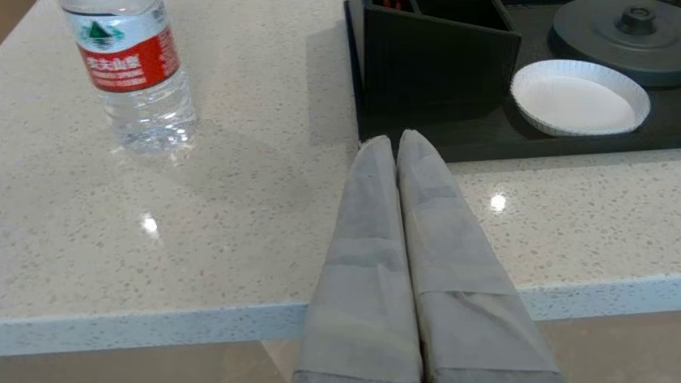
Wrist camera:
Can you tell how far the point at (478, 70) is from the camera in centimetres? approx. 40.9 cm
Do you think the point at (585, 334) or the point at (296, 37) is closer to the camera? the point at (296, 37)
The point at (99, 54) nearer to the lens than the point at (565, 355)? yep
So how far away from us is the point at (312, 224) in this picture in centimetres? approx. 35.4 cm
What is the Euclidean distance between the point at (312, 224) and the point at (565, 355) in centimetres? approx. 107.4 cm
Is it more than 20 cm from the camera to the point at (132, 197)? yep
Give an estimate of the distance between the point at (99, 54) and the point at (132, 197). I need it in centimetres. approx. 10.1 cm
